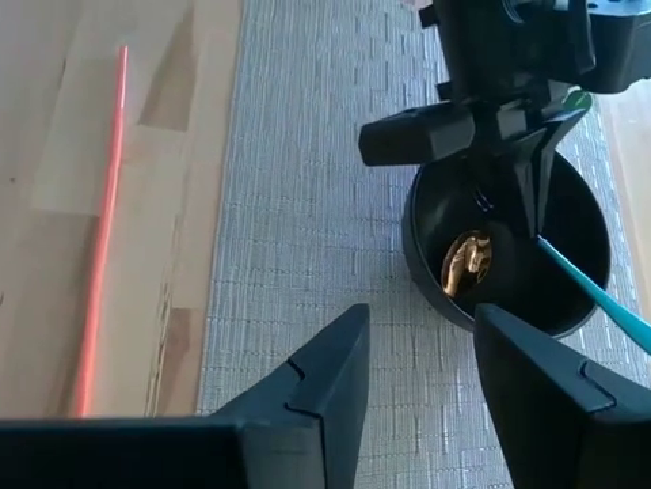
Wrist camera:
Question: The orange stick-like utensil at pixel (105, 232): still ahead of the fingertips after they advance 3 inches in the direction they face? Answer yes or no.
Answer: Yes

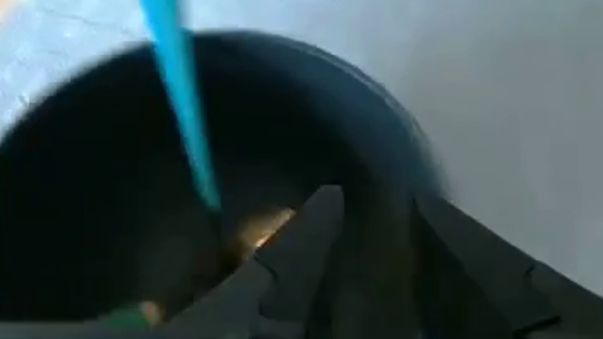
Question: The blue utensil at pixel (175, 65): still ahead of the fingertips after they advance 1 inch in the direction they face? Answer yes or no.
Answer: Yes

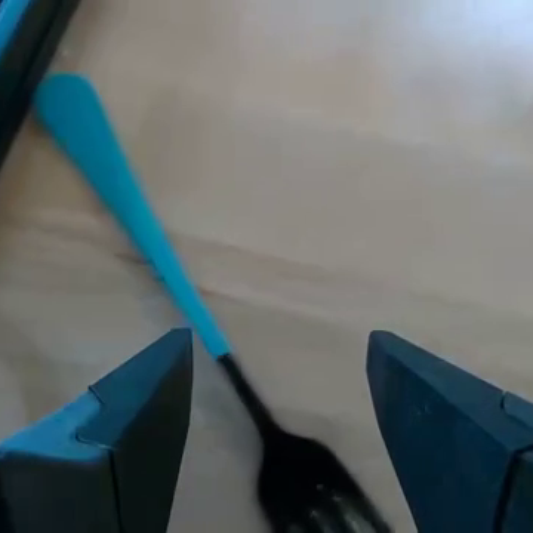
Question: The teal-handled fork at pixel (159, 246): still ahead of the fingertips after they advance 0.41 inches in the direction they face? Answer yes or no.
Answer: Yes

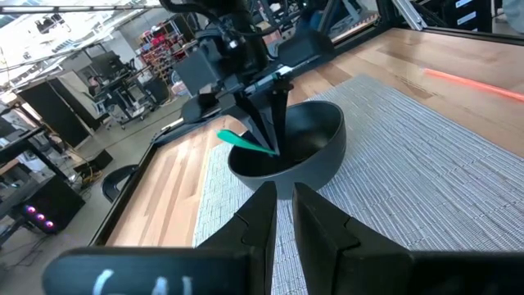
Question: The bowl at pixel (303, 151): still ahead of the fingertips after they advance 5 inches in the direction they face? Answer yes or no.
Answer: Yes

